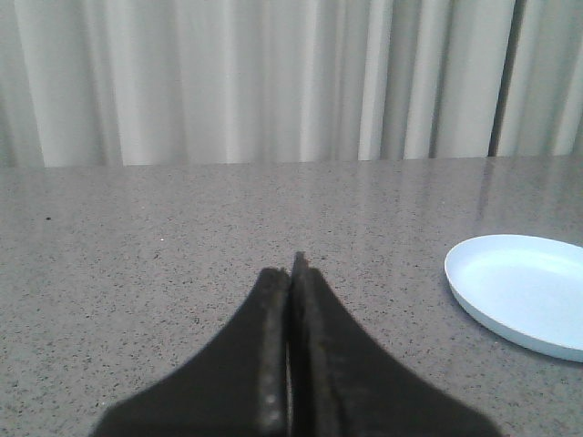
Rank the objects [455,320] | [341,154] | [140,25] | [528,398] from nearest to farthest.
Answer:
1. [528,398]
2. [455,320]
3. [140,25]
4. [341,154]

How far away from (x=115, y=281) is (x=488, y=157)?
0.673 m

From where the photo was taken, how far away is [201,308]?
1.321 feet

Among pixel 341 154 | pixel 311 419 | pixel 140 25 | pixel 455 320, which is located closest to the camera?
pixel 311 419

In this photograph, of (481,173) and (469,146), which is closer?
(481,173)

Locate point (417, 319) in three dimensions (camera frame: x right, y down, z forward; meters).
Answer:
(0.109, 0.105, 0.391)

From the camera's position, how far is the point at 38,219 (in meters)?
0.569

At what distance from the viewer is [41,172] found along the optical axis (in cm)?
73.1

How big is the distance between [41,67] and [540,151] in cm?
88.1

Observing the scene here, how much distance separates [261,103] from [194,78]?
11.8 centimetres

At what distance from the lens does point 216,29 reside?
0.708m

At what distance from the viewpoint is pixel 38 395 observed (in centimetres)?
31.2

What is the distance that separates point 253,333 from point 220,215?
0.508m

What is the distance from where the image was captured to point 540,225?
0.568 meters

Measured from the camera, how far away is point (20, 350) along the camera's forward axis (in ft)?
1.157

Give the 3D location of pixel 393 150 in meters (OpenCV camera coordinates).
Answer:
(0.188, -0.088, 0.829)

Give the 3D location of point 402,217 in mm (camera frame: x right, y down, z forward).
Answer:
(143, 25, 584)

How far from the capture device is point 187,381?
0.067 meters

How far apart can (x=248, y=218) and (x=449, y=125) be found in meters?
0.454

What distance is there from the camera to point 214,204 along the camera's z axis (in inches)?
24.34

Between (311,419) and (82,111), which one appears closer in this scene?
(311,419)

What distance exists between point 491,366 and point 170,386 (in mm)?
337

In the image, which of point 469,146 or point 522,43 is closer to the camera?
point 522,43
